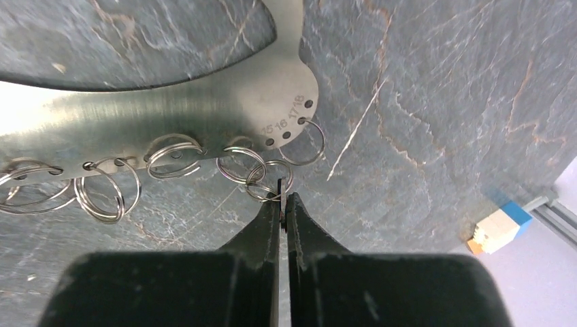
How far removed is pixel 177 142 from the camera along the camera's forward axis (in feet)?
0.387

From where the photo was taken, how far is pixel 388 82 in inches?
5.74

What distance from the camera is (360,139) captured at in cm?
16.7

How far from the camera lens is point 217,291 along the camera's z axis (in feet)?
0.102

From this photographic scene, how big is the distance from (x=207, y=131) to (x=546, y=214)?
0.592 metres

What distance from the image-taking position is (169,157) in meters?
0.121

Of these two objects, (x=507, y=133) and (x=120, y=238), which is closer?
(x=120, y=238)

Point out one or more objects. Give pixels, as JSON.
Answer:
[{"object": "keyring", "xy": [155, 157]}]

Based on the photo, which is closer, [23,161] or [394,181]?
[23,161]

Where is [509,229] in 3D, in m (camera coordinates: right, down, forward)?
(0.296, 0.086, 0.387)

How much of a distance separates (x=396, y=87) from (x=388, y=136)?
3.5 cm

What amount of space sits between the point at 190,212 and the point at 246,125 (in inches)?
2.25

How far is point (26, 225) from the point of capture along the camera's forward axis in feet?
0.382

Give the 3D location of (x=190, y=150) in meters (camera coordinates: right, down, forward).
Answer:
(-0.040, -0.006, 0.123)

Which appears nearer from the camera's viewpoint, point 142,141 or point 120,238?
point 142,141

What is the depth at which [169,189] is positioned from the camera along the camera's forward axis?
13.4 centimetres

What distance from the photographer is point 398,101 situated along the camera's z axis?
159 millimetres

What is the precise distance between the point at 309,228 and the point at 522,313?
0.508 m
